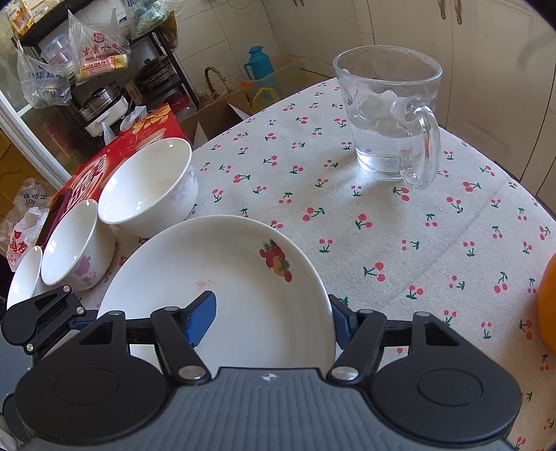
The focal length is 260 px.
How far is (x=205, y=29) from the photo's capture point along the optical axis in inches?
44.30

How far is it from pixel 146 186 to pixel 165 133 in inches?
9.00

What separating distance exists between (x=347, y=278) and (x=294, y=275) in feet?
0.16

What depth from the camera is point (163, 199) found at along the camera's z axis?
19.0 cm

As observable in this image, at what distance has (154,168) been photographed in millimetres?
255

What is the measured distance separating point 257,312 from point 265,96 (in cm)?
125.8

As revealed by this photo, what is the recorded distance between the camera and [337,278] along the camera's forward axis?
0.560 feet

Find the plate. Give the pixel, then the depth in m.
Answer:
[226,278], 0.171 m

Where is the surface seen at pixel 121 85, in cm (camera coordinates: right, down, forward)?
(-73.2, -75.8, 96.0)

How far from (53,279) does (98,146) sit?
3.521 ft

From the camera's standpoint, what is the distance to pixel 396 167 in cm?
18.3

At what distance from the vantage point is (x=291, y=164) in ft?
0.80

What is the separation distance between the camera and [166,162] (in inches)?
9.77

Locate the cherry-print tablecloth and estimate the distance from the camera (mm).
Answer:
(382, 226), 181 mm

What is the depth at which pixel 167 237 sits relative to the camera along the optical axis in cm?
17.8

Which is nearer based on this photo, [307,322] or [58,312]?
[307,322]

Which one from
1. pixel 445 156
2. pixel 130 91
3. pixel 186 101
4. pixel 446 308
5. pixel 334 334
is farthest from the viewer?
pixel 186 101

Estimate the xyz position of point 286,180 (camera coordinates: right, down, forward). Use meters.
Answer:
(0.015, -0.053, 0.233)

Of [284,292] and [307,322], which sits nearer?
[307,322]
